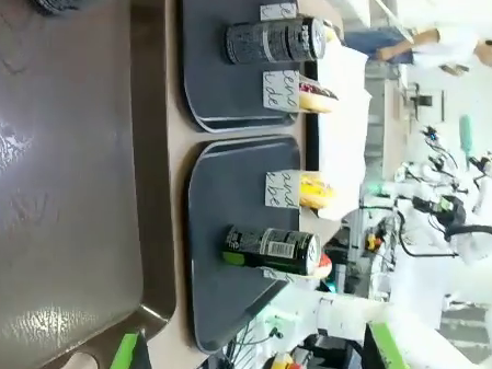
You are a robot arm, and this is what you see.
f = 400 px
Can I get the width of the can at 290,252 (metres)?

0.046 metres

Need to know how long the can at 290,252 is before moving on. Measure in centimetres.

11.8 centimetres

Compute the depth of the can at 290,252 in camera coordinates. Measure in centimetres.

43.8 centimetres

